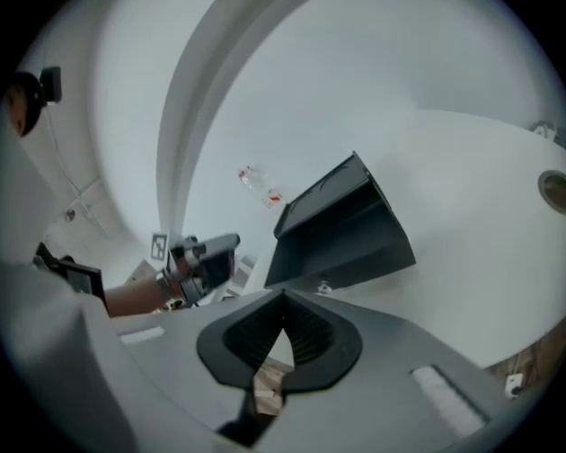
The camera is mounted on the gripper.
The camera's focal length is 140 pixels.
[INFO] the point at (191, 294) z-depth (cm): 21
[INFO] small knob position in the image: (324, 287)
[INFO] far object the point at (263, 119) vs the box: point at (263, 119)
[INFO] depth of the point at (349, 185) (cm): 22
